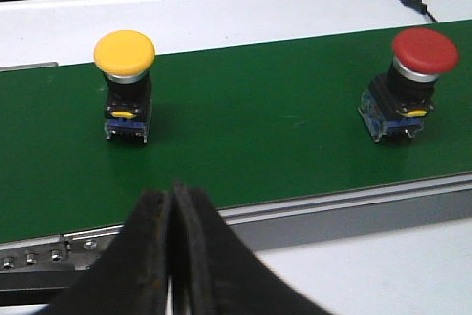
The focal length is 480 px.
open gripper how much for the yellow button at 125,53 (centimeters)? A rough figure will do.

4 centimeters

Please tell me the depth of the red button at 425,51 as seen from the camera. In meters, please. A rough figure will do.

0.30 meters

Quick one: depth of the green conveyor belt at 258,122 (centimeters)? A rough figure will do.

35 centimeters

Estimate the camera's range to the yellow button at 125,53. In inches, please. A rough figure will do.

11 inches

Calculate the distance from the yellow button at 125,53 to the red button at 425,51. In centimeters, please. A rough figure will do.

18 centimeters

